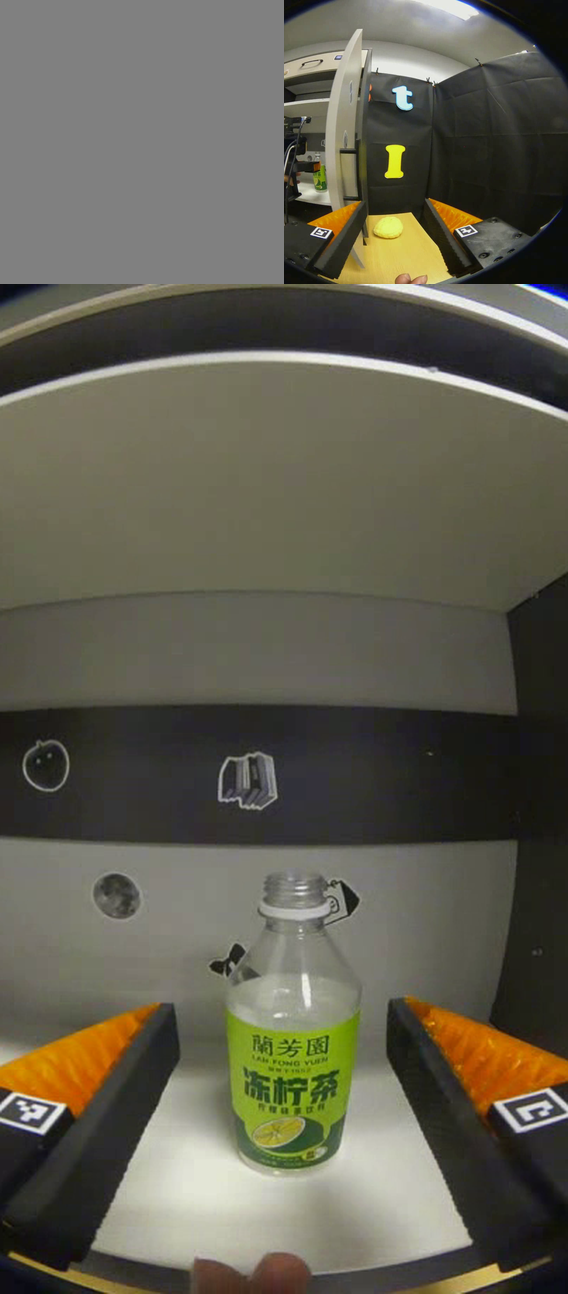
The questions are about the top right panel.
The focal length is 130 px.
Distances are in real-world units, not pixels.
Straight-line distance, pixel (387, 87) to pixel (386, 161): 77.1 cm.
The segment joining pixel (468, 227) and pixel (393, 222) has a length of 68.5 cm.
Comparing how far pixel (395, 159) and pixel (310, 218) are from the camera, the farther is pixel (395, 159).
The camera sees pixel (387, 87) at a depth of 104.1 cm.
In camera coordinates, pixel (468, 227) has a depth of 7.1 cm.
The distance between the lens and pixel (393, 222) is 55.9 cm.
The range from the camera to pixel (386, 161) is 99.1 cm.
